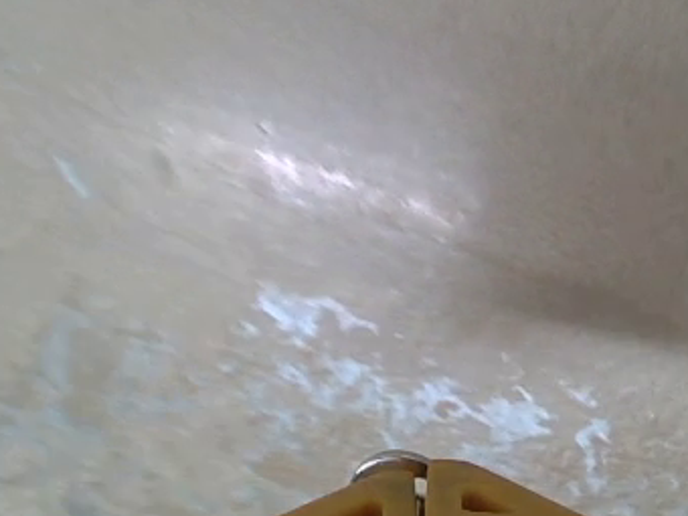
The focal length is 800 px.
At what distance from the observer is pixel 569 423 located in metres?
0.120

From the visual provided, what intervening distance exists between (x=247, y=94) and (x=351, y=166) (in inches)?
0.72

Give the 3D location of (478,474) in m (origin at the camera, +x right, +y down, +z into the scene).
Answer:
(0.015, 0.024, 0.089)

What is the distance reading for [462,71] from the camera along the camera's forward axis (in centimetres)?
10.2

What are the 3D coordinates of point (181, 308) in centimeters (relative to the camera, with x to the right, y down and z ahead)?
(-2.7, 0.8, 13.8)

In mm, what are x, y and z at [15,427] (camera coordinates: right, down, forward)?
(-66, 34, 169)

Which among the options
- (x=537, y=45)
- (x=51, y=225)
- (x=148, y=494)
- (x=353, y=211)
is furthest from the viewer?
(x=148, y=494)

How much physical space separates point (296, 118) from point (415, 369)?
43 mm

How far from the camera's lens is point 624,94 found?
9.6 centimetres

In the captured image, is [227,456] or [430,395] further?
[227,456]

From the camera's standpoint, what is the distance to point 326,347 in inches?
5.14

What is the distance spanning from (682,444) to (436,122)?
0.060 metres

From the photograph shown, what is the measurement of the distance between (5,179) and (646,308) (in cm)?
10.6

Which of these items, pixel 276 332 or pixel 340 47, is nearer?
pixel 340 47

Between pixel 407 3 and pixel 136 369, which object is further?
pixel 136 369

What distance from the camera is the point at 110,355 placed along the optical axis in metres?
0.150

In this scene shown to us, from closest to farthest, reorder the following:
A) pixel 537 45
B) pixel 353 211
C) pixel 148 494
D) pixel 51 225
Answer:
pixel 537 45
pixel 353 211
pixel 51 225
pixel 148 494

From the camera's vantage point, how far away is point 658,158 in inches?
3.84

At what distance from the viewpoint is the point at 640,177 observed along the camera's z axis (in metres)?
0.100

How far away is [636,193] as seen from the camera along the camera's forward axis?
0.101 m

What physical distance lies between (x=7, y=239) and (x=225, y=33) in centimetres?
6.1

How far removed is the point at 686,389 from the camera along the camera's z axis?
0.110 meters

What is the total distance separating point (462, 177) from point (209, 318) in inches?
2.06
